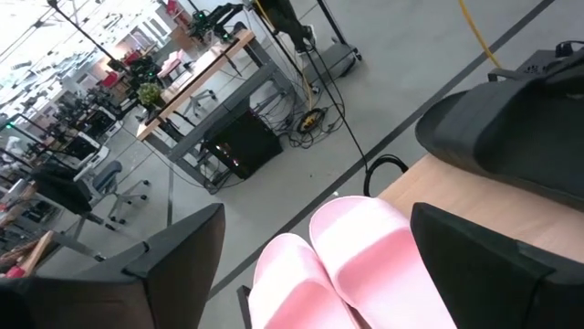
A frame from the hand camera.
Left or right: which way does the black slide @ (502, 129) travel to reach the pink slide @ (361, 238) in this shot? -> left
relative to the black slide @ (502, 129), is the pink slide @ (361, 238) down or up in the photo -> down
